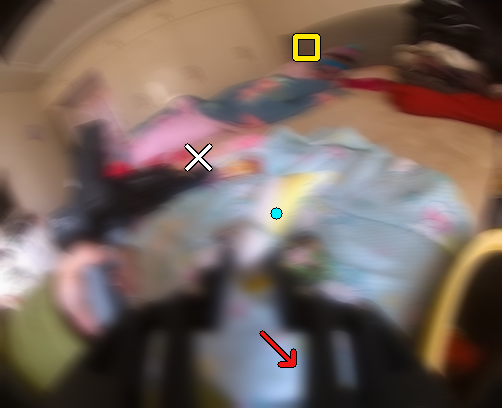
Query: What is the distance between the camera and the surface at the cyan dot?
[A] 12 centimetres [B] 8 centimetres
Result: [A]
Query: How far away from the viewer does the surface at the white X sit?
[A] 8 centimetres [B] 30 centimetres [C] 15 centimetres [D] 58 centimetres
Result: [D]
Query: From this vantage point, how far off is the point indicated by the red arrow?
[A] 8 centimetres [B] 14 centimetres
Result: [B]
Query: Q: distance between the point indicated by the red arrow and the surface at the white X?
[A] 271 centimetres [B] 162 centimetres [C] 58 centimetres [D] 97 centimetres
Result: [C]
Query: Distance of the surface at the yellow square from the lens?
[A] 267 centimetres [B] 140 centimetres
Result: [B]
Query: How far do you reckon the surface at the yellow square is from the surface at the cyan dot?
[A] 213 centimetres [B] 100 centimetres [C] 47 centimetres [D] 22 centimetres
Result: [A]
